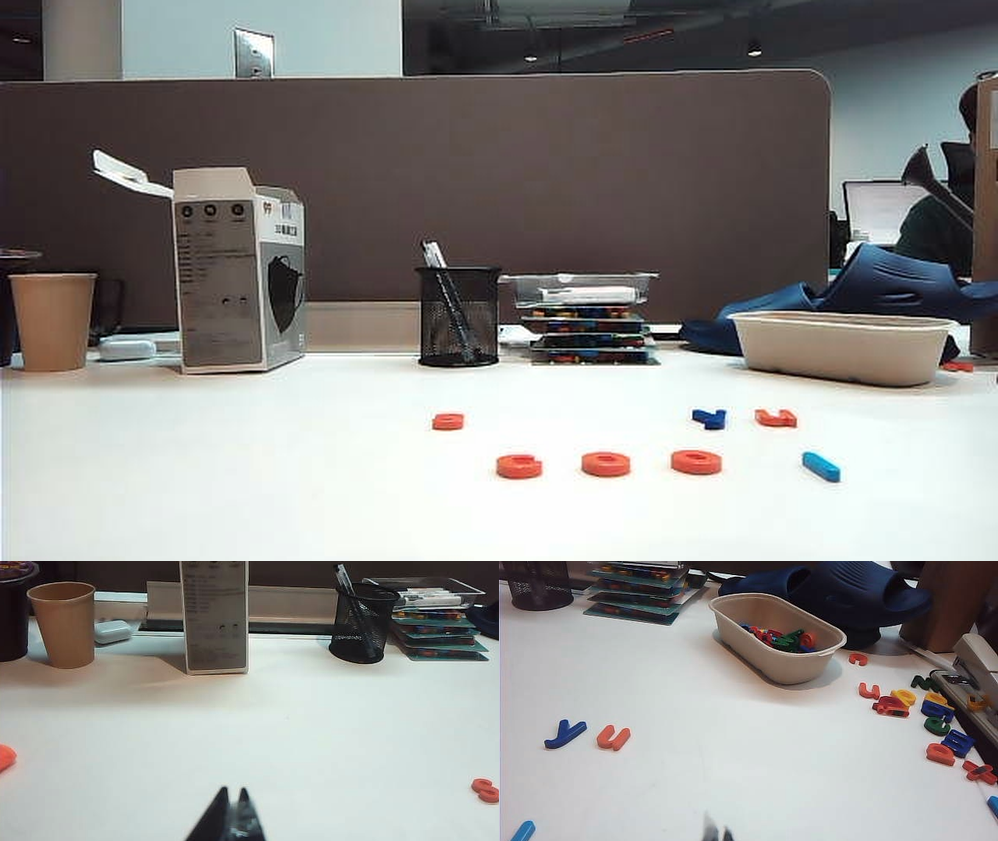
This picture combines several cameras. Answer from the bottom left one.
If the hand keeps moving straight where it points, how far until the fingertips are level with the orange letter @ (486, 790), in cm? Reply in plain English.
The orange letter @ (486, 790): 17.4 centimetres.
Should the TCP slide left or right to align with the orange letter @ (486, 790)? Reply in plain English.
I'm going with right.
